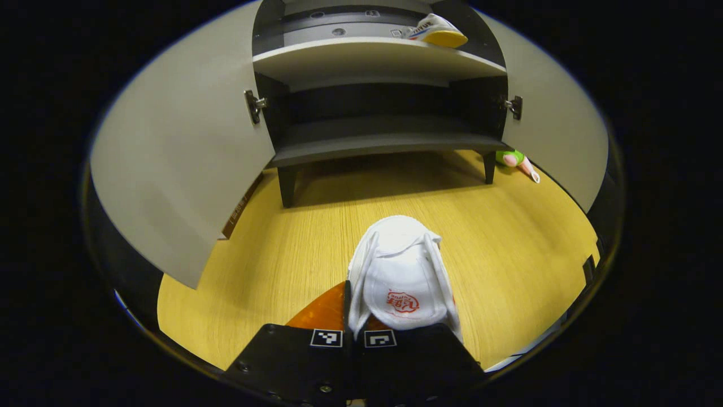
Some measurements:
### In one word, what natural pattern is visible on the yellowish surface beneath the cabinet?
Woodgrain

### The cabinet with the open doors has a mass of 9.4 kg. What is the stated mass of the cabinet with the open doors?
9.4 kg

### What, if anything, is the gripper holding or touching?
A white fabric item

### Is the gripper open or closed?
The gripper is closed on an item.

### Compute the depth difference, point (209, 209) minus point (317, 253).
roughly -13.4cm

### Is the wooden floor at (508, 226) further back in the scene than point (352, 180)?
no

